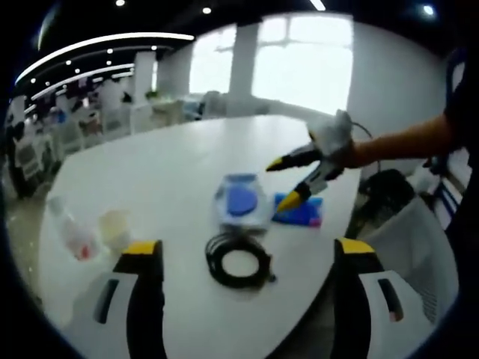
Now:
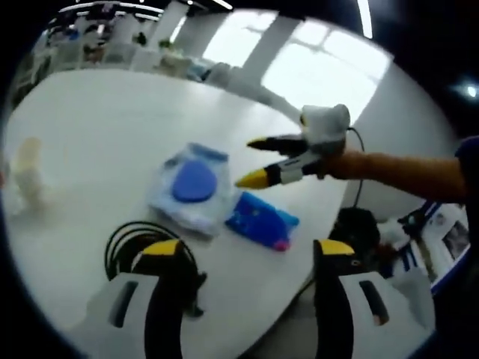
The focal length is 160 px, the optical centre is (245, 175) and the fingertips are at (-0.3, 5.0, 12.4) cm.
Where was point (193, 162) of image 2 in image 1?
[234, 188]
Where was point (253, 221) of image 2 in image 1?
[290, 212]
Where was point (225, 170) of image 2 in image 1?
[258, 185]
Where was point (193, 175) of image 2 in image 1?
[239, 197]
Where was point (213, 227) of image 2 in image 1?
[264, 224]
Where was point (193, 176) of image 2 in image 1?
[239, 198]
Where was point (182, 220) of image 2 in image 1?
[244, 226]
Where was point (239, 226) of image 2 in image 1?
[281, 218]
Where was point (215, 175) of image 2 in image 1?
[253, 191]
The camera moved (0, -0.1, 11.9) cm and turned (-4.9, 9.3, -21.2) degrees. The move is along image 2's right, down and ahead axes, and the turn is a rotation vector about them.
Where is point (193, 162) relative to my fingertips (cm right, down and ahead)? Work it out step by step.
Match in image 1: (234, 188)
Lens distortion: too large to triangulate
Estimated depth ~ 30.6 cm
Right of the camera ~ -10.5 cm
Down from the camera ~ -2.6 cm
Offset = (right, down, depth) - fingertips = (-10.5, -2.6, 30.6) - (-0.3, 5.0, 12.4) = (-10.2, -7.6, 18.2) cm
Would the fingertips close on that exact spot? no
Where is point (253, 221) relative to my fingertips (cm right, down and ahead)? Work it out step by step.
Match in image 1: (290, 212)
Lens distortion: too large to triangulate
Estimated depth ~ 26.6 cm
Right of the camera ~ 1.3 cm
Down from the camera ~ 7.8 cm
Offset = (right, down, depth) - fingertips = (1.3, 7.8, 26.6) - (-0.3, 5.0, 12.4) = (1.6, 2.8, 14.2) cm
Would the fingertips close on that exact spot? no
